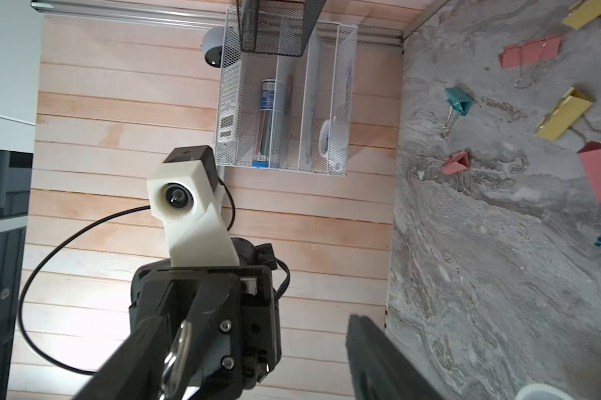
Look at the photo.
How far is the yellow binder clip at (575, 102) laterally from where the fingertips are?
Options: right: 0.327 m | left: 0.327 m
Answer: right: 0.327 m
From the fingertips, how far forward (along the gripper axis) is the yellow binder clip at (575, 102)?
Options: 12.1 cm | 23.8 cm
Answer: 23.8 cm
